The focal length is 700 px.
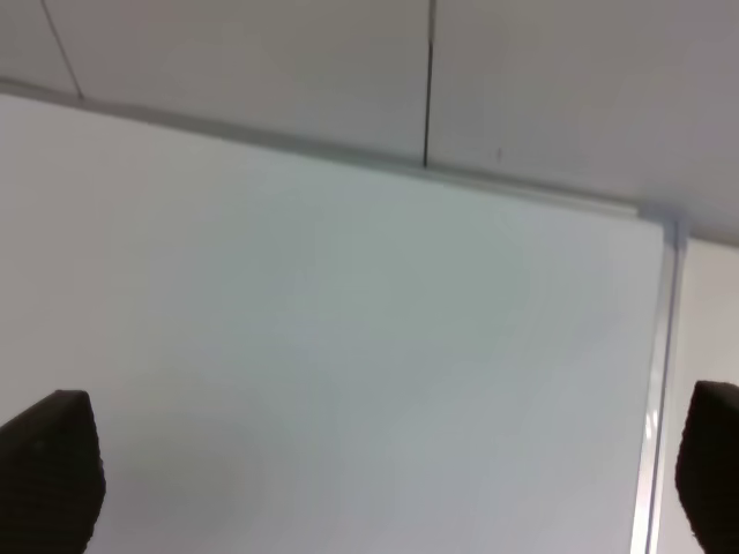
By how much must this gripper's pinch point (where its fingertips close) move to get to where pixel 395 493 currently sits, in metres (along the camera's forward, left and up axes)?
(0.378, -0.014, -0.122)

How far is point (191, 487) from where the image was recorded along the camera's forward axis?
497mm

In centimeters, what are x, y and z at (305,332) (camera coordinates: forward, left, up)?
(58.3, 5.5, -4.6)

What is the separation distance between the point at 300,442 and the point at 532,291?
0.779 feet

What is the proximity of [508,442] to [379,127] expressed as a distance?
0.961ft

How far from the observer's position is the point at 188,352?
0.569m

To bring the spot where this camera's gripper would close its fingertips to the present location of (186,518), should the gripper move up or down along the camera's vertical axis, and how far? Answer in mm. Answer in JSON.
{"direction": "down", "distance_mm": 134}

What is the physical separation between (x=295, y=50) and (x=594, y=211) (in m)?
0.297

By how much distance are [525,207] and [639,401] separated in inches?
8.30

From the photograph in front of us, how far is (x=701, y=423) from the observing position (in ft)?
0.369

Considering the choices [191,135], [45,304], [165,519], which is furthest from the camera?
[191,135]

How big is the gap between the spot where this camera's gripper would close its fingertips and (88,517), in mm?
49

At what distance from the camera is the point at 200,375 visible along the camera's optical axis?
0.555m

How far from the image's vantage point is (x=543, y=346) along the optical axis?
573mm

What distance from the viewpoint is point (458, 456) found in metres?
0.515

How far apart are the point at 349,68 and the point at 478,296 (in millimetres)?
219

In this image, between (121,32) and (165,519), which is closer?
(165,519)

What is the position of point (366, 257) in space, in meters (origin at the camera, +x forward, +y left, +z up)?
(0.633, 0.005, 0.018)

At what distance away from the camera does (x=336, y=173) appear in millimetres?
695

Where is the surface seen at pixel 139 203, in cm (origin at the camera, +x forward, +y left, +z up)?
(67.5, 22.2, 7.1)

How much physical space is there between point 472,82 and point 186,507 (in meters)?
0.377

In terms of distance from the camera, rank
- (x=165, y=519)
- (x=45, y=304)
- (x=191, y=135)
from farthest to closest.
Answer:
(x=191, y=135), (x=45, y=304), (x=165, y=519)

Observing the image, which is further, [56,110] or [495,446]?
[56,110]

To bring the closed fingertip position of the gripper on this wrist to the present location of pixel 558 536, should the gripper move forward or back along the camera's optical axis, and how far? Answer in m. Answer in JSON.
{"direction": "forward", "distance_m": 0.357}

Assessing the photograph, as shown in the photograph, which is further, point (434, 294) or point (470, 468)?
point (434, 294)

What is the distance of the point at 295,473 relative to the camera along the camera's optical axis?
507mm

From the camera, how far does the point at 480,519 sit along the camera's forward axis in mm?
485
